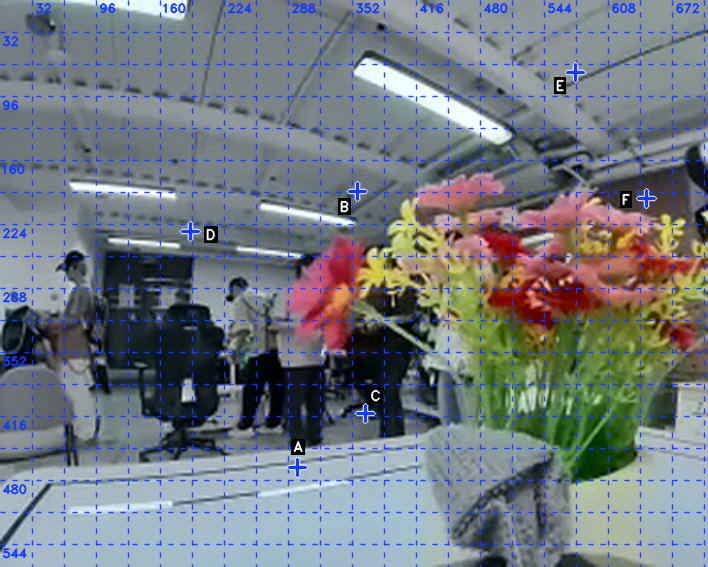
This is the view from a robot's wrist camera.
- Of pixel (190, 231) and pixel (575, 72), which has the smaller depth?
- pixel (575, 72)
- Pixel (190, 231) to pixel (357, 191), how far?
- 272 cm
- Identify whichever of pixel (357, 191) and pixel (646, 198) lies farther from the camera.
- pixel (357, 191)
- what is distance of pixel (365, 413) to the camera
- 501 cm
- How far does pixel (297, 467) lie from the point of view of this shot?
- 40 cm
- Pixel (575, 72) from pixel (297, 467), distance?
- 312 cm
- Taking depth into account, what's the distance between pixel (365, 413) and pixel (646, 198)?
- 417 cm
